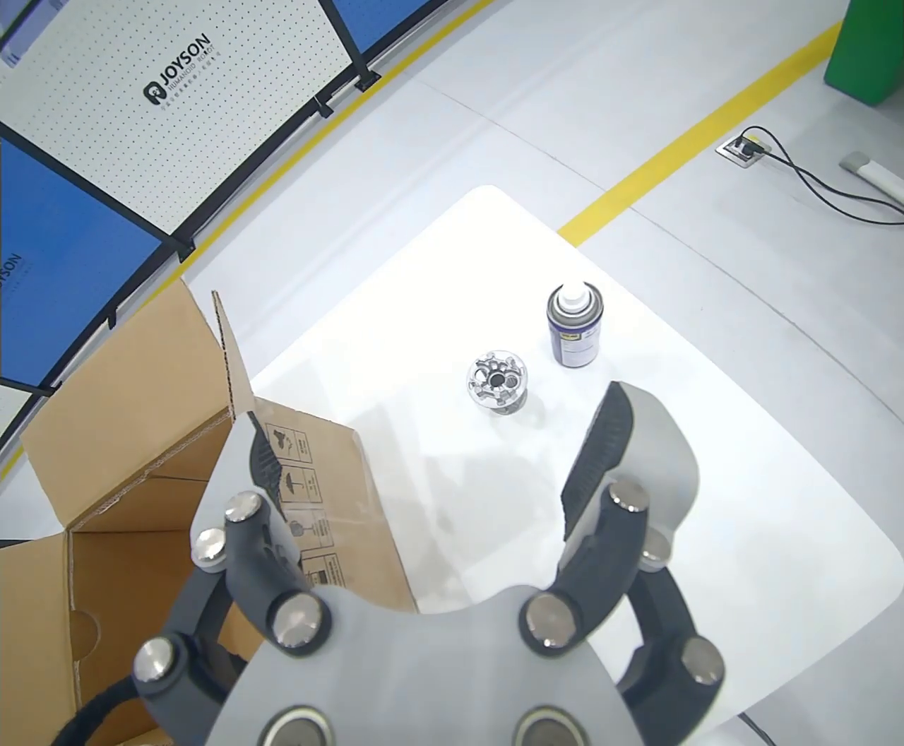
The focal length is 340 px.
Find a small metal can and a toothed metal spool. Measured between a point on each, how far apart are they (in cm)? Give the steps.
Small metal can: pixel (575, 304), depth ≈ 27.0 cm
Toothed metal spool: pixel (497, 376), depth ≈ 32.8 cm
Offset in the image plane ≈ 8.0 cm
Depth offset = 32.8 - 27.0 = 5.8 cm
Straight-line distance = √(offset in the image plane² + depth offset²) = √(8.0² + 5.8²) = 9.9 cm
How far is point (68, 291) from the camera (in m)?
1.860
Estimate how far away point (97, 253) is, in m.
1.814
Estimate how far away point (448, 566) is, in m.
0.346
